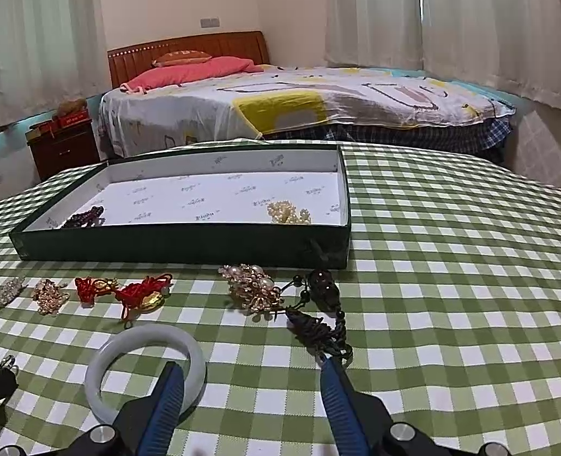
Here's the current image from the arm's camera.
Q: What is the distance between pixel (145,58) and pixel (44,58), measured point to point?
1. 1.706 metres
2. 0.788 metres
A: 2
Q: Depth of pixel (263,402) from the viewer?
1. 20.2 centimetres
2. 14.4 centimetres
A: 2
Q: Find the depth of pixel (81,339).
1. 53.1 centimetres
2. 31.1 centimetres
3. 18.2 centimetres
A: 3
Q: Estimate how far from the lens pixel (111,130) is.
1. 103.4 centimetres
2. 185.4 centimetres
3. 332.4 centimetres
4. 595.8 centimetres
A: 2
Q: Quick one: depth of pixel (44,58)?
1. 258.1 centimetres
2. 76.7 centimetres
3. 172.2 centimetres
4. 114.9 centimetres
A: 3
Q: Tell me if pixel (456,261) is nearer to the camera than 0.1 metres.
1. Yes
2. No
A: 2
